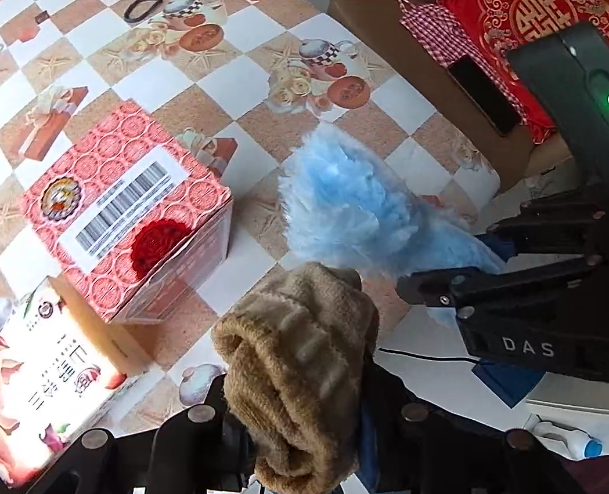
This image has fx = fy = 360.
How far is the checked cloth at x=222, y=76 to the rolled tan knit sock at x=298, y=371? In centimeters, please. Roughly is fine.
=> Approximately 33 cm
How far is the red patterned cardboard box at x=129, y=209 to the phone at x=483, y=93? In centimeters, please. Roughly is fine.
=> Approximately 63 cm
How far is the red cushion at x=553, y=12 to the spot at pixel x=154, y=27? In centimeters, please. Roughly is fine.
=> Approximately 66 cm
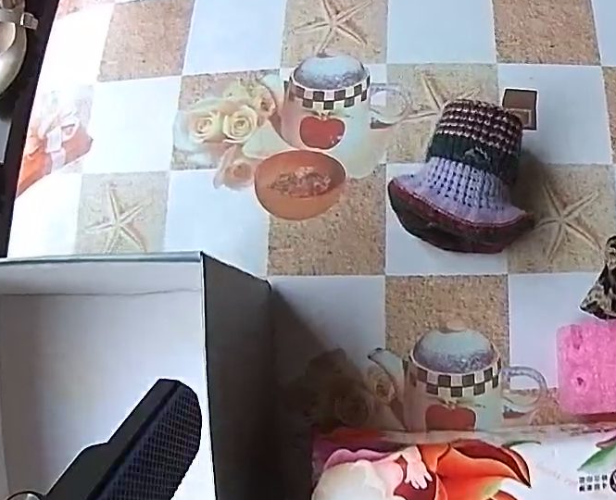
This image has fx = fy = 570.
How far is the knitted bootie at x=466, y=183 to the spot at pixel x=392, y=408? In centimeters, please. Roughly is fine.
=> Approximately 12 cm
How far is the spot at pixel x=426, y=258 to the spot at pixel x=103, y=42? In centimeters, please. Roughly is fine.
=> Approximately 27 cm
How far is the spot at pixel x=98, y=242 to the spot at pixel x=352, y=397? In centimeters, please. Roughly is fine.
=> Approximately 18 cm
